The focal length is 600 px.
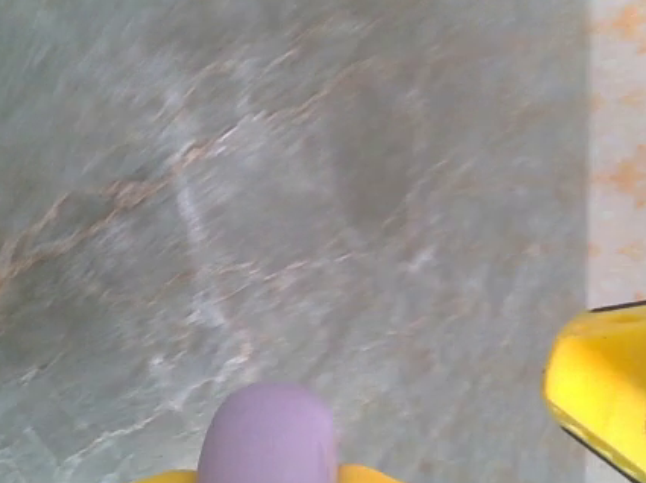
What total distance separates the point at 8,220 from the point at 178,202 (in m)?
0.05

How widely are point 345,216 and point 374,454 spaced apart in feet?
0.33

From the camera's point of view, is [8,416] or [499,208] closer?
[8,416]

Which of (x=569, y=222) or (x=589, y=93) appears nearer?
(x=569, y=222)

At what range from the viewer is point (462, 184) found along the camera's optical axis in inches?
12.68

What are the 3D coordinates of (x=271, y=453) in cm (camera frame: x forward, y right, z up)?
(7.6, -0.7, -2.7)

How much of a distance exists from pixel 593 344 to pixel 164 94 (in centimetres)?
12.3

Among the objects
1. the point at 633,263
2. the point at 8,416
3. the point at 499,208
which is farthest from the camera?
the point at 633,263

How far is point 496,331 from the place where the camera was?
372mm

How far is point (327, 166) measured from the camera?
0.711 ft

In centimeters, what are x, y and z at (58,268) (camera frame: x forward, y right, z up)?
(12.7, -5.9, -0.6)

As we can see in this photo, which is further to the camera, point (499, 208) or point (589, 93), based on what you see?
point (589, 93)

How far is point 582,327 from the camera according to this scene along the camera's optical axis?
0.16 m

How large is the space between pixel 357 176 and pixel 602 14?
48.5 cm

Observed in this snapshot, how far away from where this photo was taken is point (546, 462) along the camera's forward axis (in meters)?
0.48

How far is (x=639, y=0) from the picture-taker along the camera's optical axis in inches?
23.25

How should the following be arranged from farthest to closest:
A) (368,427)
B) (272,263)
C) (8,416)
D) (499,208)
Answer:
1. (499,208)
2. (368,427)
3. (272,263)
4. (8,416)

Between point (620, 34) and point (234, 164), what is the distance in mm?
546

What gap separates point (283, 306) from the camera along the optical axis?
0.20 metres

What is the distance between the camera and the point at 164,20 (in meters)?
0.15

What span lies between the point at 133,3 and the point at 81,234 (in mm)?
58

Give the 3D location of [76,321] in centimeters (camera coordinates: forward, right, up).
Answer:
(13.1, -5.6, -1.8)

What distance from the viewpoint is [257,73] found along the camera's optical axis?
0.18 metres
